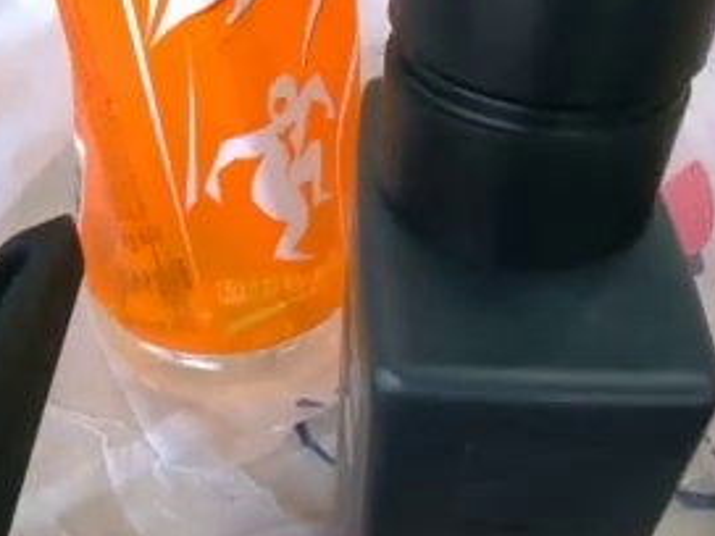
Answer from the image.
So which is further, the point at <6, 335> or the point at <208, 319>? The point at <208, 319>
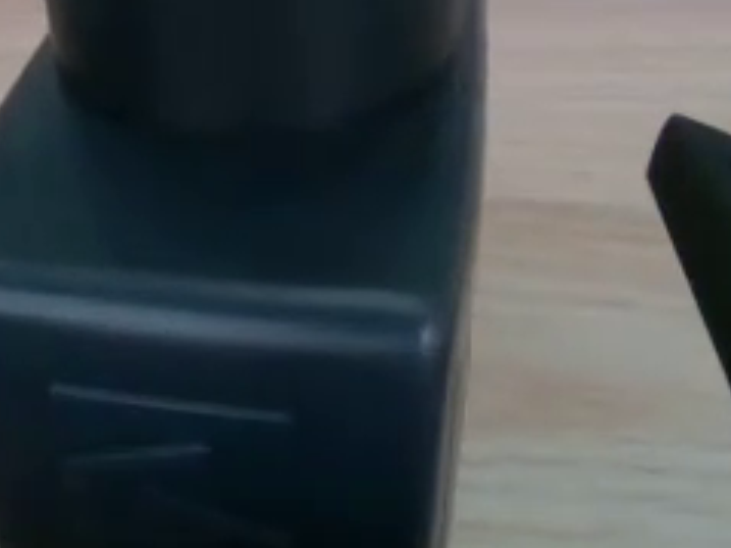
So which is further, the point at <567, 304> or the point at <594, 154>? The point at <594, 154>
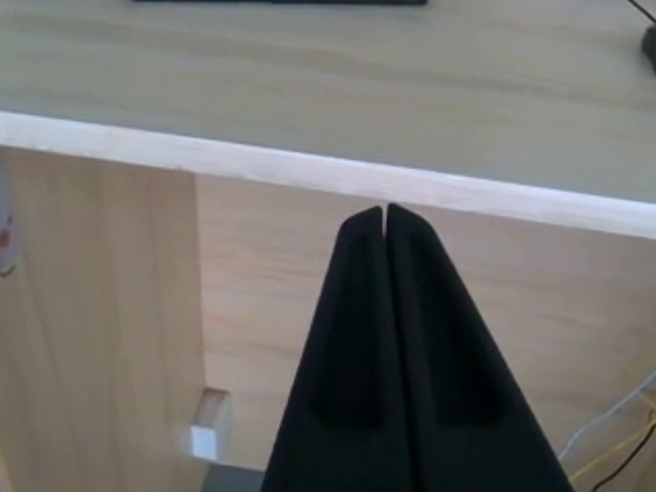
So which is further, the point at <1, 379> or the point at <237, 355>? The point at <237, 355>
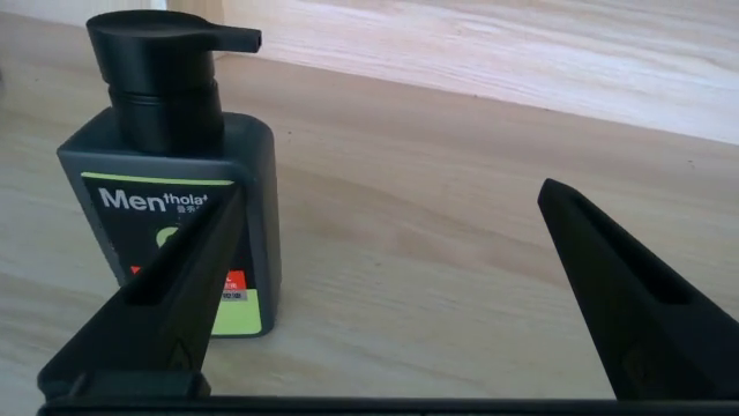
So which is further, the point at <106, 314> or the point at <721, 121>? The point at <721, 121>
